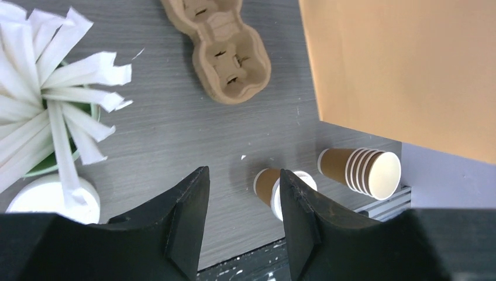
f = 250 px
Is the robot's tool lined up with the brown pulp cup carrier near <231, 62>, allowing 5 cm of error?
No.

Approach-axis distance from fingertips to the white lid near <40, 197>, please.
5.8 cm.

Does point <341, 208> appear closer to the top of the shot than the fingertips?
No.

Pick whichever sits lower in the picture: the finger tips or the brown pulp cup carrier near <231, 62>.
The finger tips.

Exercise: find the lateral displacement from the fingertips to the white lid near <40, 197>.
Left: 24.3 cm.

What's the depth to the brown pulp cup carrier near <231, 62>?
40.7 cm.

